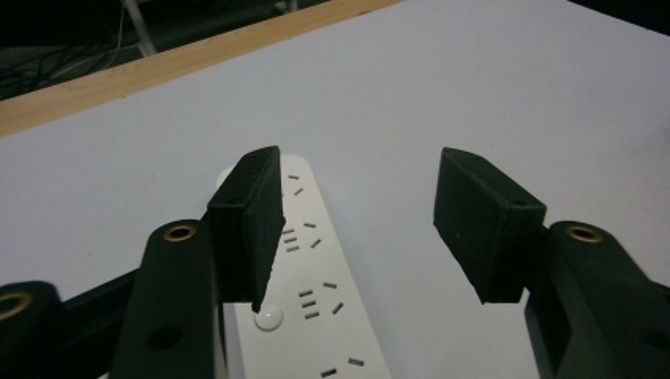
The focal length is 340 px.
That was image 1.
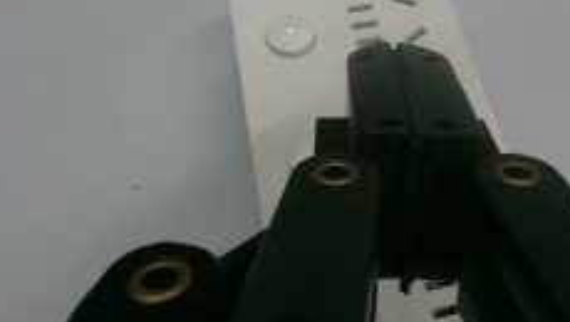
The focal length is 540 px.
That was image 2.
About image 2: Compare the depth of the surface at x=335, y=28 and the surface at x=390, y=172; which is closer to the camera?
the surface at x=390, y=172
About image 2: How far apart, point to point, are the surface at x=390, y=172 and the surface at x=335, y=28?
3.3 inches
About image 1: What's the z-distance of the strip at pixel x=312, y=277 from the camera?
7.7 inches
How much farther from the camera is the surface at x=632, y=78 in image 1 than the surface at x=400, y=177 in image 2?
11.8 inches
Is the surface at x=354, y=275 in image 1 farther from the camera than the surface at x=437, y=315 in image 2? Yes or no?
yes
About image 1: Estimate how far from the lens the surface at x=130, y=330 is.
2.0 inches
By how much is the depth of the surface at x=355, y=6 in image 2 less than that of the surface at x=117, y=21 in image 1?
58.3 inches
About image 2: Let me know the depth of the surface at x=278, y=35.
6.1 inches
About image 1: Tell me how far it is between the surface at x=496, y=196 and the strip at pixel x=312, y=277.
5.3 inches
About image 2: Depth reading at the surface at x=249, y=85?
6.0 inches
